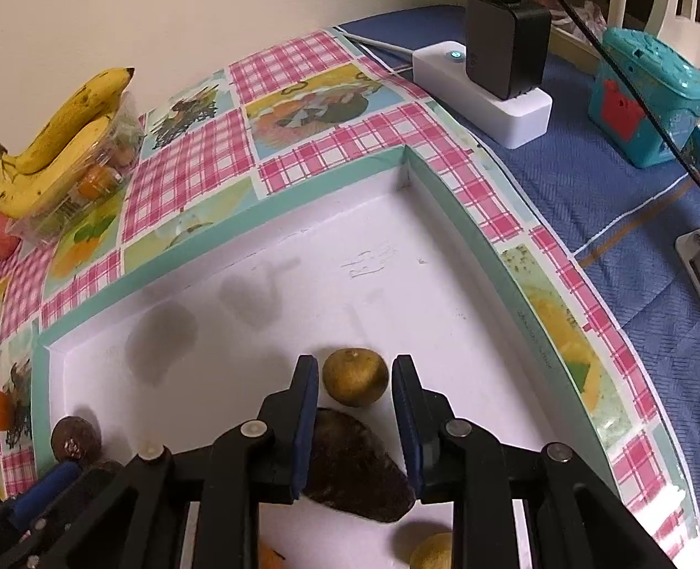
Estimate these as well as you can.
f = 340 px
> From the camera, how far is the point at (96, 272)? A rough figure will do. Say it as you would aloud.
twenty-one centimetres
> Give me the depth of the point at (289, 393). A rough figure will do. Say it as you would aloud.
ten centimetres
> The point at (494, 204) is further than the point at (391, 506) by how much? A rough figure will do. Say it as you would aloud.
seven centimetres
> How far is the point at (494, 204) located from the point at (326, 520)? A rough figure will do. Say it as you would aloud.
eighteen centimetres
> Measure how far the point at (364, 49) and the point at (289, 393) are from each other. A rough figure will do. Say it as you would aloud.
thirty-four centimetres
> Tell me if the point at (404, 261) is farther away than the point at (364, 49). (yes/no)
no
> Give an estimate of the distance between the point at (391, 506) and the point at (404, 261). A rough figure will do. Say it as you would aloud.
eleven centimetres
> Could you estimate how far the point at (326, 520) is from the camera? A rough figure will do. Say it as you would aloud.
twelve centimetres
